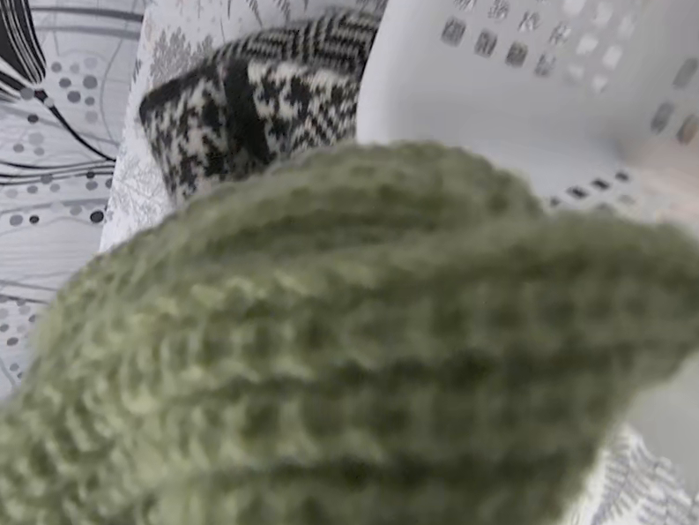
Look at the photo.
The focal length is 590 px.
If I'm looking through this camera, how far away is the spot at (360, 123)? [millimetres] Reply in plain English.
Maybe 189 millimeters.
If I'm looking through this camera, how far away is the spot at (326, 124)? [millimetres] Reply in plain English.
Maybe 281 millimeters.
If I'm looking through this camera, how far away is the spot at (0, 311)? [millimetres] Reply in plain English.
Maybe 643 millimeters.
